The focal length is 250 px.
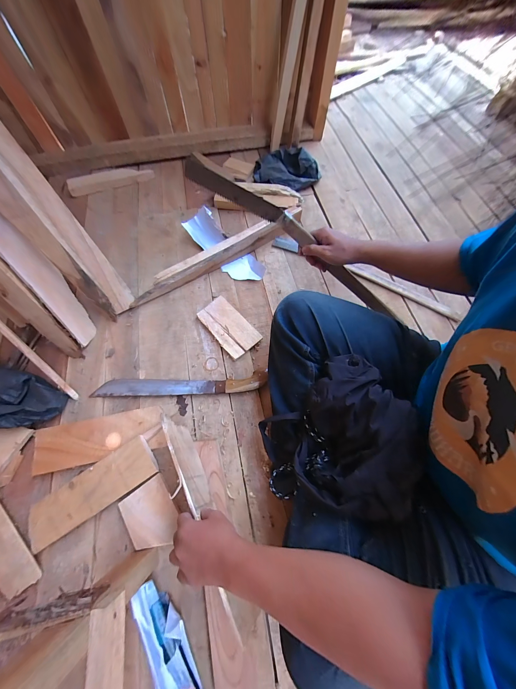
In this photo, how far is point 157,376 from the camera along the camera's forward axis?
2.048ft

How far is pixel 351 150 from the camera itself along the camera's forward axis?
1.05m

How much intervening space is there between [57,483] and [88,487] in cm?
8.2

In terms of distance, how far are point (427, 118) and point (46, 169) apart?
1.65 m

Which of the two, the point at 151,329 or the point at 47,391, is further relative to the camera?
the point at 151,329

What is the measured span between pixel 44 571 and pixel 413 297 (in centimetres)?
104.7

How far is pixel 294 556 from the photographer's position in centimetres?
29.0

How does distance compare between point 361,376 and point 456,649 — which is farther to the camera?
point 361,376

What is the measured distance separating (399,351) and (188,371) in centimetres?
47.5

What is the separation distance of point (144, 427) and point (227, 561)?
1.104ft

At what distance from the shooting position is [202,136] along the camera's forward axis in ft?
3.38

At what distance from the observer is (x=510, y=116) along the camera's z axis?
1.03 meters

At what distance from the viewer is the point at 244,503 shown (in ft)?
1.67

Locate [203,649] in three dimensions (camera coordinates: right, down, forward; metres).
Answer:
(-0.093, 0.522, 0.422)

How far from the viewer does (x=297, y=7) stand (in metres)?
0.69

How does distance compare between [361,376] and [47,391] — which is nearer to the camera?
[361,376]

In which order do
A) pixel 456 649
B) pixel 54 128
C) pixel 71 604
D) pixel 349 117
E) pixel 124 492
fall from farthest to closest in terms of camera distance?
pixel 349 117 → pixel 54 128 → pixel 124 492 → pixel 71 604 → pixel 456 649

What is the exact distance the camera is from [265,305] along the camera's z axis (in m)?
0.71

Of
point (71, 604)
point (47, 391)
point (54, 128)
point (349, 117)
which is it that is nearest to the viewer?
point (71, 604)

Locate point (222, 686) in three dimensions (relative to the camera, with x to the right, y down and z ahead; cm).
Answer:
(-5.5, 52.7, 38.0)

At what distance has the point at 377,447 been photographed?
0.33m

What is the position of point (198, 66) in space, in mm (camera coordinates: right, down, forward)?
(-230, -1070, 948)

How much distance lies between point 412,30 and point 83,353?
258.8cm
